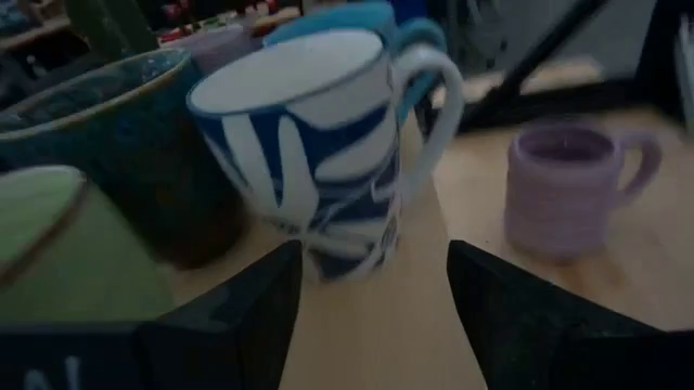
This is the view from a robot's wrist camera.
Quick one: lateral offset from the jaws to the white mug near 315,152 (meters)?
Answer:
0.02 m to the left.
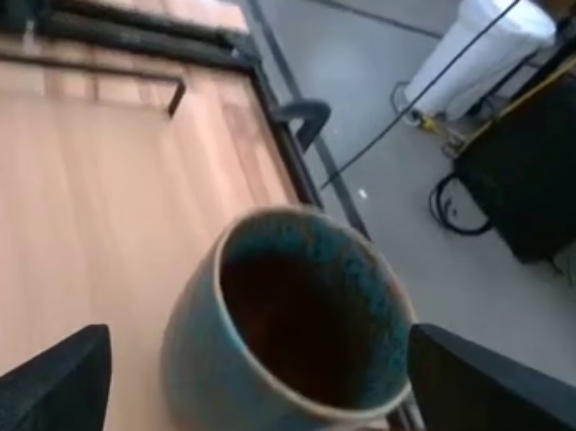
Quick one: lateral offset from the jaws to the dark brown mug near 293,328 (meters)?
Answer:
0.03 m to the right.
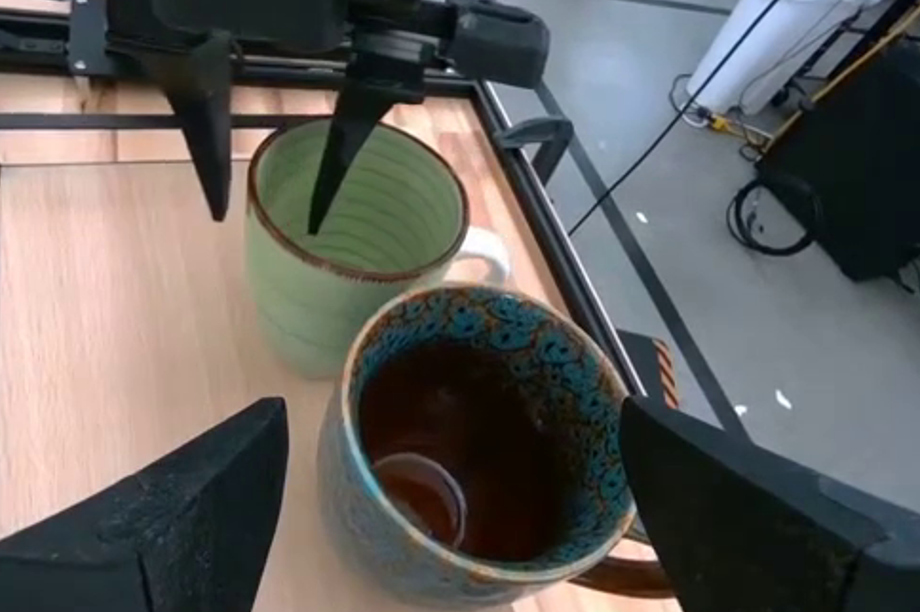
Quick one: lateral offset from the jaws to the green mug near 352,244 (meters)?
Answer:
0.04 m to the left.
